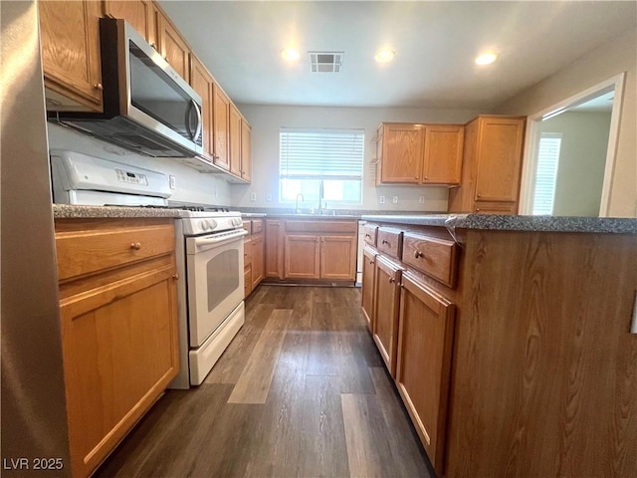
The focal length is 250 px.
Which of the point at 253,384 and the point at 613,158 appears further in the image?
the point at 613,158

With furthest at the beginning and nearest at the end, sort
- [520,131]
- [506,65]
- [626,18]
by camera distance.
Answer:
[520,131]
[506,65]
[626,18]

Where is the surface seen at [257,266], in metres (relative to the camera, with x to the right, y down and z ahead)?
(-0.72, 0.32, 2.94)

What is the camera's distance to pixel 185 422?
109 cm

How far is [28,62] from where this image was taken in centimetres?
40

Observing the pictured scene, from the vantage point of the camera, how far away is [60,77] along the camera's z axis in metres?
0.93

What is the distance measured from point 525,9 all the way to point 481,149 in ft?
4.97

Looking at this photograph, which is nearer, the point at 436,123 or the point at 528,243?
the point at 528,243

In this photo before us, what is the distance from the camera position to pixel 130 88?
119 centimetres

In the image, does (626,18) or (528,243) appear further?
(626,18)

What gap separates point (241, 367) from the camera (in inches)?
58.3

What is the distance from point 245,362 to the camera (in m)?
1.53

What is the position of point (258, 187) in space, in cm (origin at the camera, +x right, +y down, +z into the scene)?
(-90, -77, 374)

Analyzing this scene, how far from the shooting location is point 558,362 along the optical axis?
69 cm

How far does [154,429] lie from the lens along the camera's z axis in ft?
3.44

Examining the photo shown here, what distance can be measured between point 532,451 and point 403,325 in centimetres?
51

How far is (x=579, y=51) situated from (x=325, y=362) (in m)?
3.53

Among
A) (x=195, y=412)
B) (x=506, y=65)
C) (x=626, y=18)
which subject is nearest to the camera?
(x=195, y=412)

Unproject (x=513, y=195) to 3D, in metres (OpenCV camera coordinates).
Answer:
(2.47, -0.55, 3.17)

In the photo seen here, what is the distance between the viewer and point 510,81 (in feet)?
9.45

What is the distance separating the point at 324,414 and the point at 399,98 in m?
3.60

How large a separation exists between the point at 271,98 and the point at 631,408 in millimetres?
3900

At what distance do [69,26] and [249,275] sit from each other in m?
2.06
